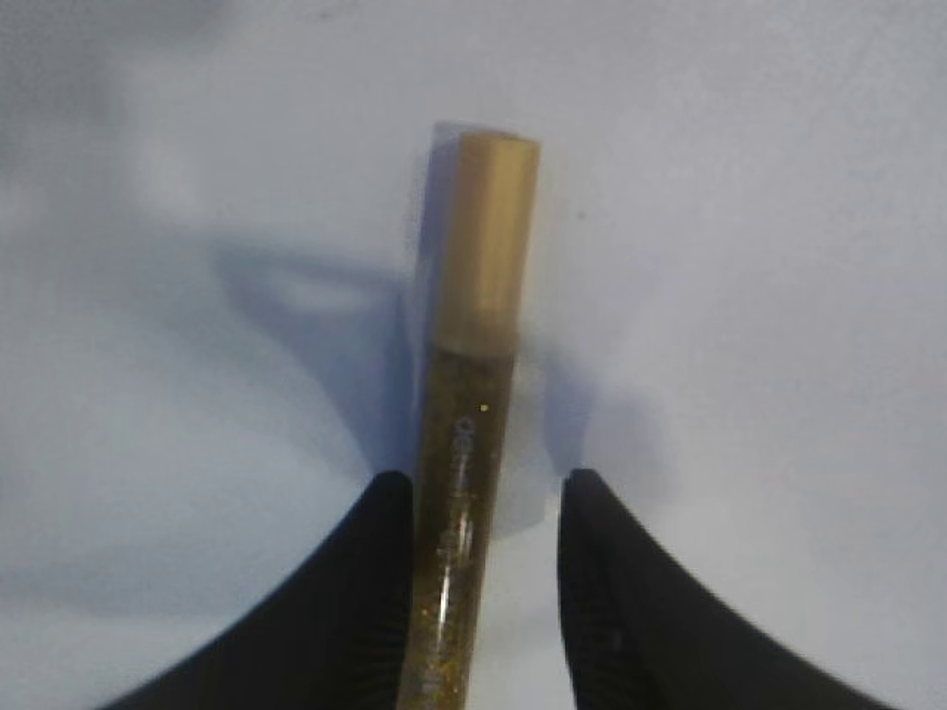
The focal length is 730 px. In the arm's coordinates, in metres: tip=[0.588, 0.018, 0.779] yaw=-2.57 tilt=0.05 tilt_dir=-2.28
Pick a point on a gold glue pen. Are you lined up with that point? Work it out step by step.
Gold glue pen: at (471, 445)
Spot straight below the gripper: (490, 545)
Error right in the picture ≈ -0.003 m
Error up in the picture ≈ 0.017 m
Picture right, in the arm's axes = (cos(yaw), sin(yaw)) = (cos(-2.57), sin(-2.57)) = (-0.841, -0.541)
Picture up, in the arm's axes = (-sin(yaw), cos(yaw)) = (0.541, -0.841)
Move = error right · picture right + error up · picture up = -0.003 · (-0.841, -0.541) + 0.017 · (0.541, -0.841) = (0.012, -0.013) m
Target = tip + move = (0.588, 0.018) + (0.012, -0.013) = (0.600, 0.005) m
Distance to move = √(0.012² + (-0.013)²) = 0.018 m
Lined up (within 0.02 m)? 0.018 < 0.02, so yes
